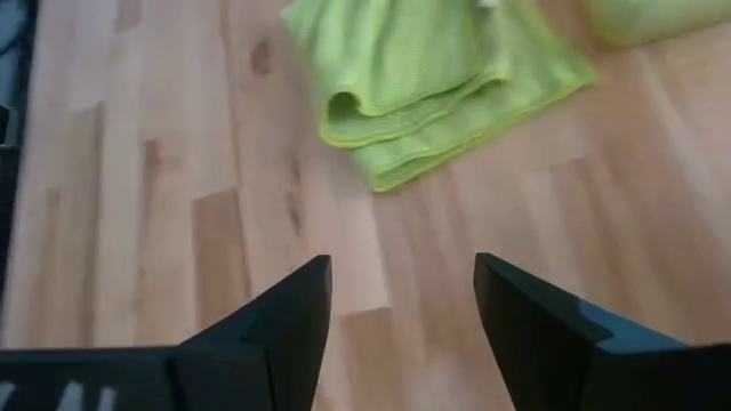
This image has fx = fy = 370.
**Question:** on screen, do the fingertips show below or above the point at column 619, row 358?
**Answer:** above

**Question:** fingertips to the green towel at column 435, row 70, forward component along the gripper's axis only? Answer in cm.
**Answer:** 15.9 cm

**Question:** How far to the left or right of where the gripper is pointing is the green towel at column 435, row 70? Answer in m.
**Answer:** right by 0.031 m

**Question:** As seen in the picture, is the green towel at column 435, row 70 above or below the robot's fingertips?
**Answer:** above

